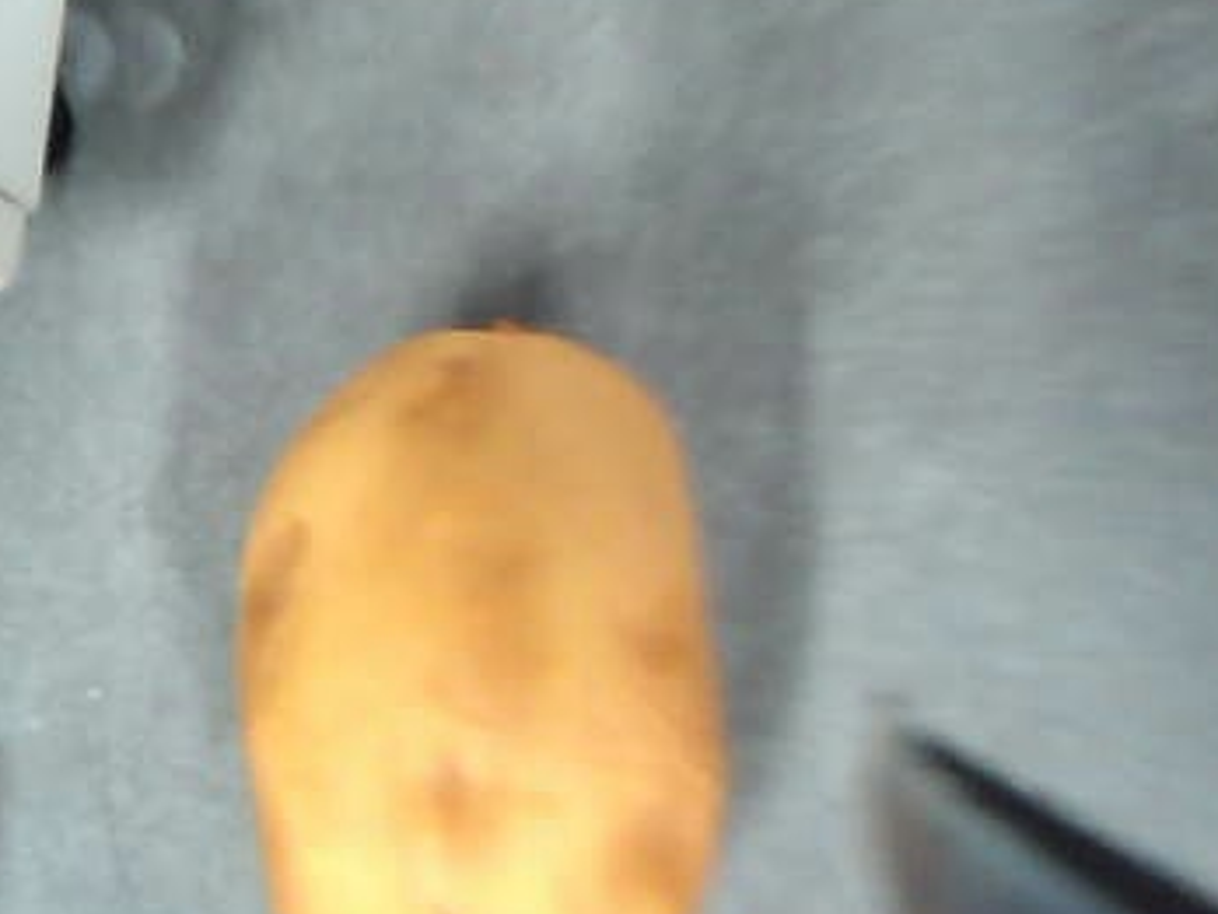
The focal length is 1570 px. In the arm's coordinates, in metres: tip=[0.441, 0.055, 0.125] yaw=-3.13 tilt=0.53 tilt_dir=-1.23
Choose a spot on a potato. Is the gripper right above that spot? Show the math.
Potato: at (474, 628)
Where the gripper would land: (528, 729)
Gap right in the picture ~ -0.006 m
Gap up in the picture ~ 0.011 m
Picture right, in the arm's axes = (cos(yaw), sin(yaw)) = (cos(-3.13), sin(-3.13)) = (-1.000, -0.012)
Picture up, in the arm's axes = (-sin(yaw), cos(yaw)) = (0.012, -1.000)
Move = gap right * picture right + gap up * picture up = -0.006 * (-1.000, -0.012) + 0.011 * (0.012, -1.000) = (0.006, -0.011) m
New position = tip + move = (0.441, 0.055) + (0.006, -0.011) = (0.447, 0.044) m
Length of the move = sqrt(0.006**2 + (-0.011)**2) = 0.013 m
Lined up (within 0.02 m)? 0.013 < 0.02, so yes
